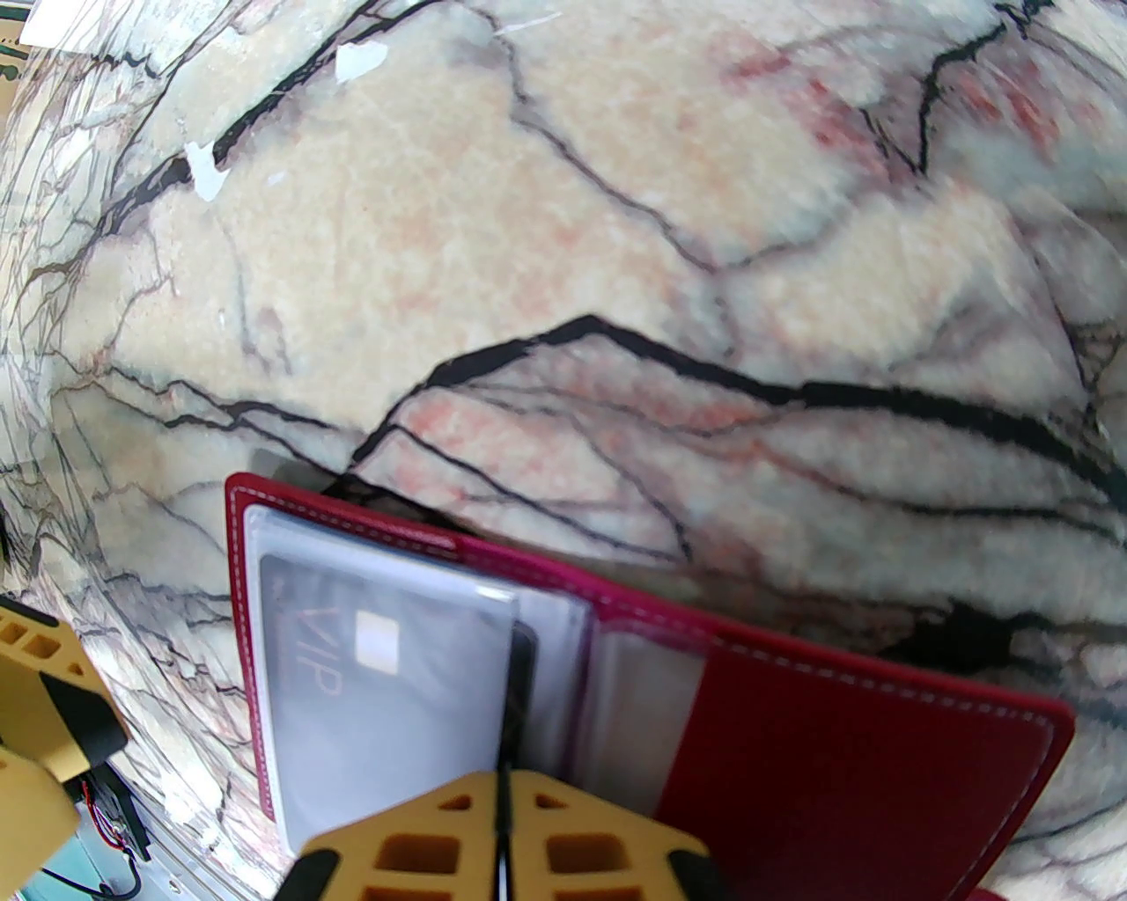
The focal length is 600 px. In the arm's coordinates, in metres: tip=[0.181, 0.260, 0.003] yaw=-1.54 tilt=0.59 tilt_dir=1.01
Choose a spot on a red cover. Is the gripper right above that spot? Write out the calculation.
Red cover: at (828, 774)
Where the gripper would land: (522, 748)
Gap right in the picture ≈ 0.049 m
Gap up in the picture ≈ 0.007 m (measured parallel to the ground, though from here the point appears below the landing spot)
Picture right, in the arm's axes = (cos(yaw), sin(yaw)) = (cos(-1.54), sin(-1.54)) = (0.031, -1.000)
Picture up, in the arm's axes = (-sin(yaw), cos(yaw)) = (1.000, 0.031)
Move = gap right × picture right + gap up × picture up = 0.049 × (0.031, -1.000) + 0.007 × (1.000, 0.031) = (0.009, -0.049) m
Target = tip + move = (0.181, 0.260) + (0.009, -0.049) = (0.190, 0.211) m
Distance to move = √(0.009² + (-0.049)²) = 0.050 m
Lined up (within 0.02 m)? 0.050 ≥ 0.02, so no
